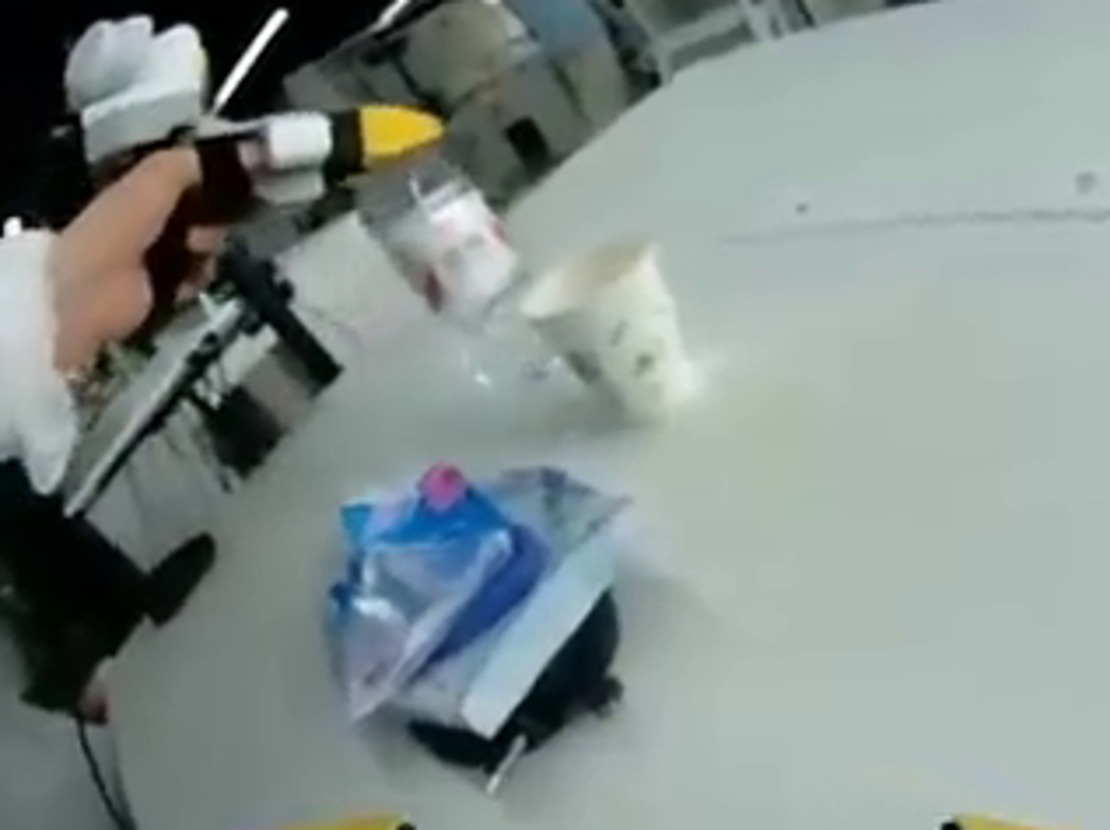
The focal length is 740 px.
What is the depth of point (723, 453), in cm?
34.2
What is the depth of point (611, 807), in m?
0.239
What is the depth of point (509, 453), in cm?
44.2
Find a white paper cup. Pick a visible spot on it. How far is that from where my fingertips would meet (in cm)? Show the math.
Where the fingertips would meet: at (719, 801), depth: about 12.8 cm
White paper cup: at (600, 306), depth: about 33.4 cm
Ahead = object depth - fingertip depth = 33.4 - 12.8 = 20.6 cm
Right of the fingertips: about -3.8 cm
Down from the fingertips: about -14.4 cm
Straight-line distance = sqrt(ahead^2 + right^2 + down^2) = sqrt(20.6^2 + (-3.8)^2 + (-14.4)^2) = 25.4 cm
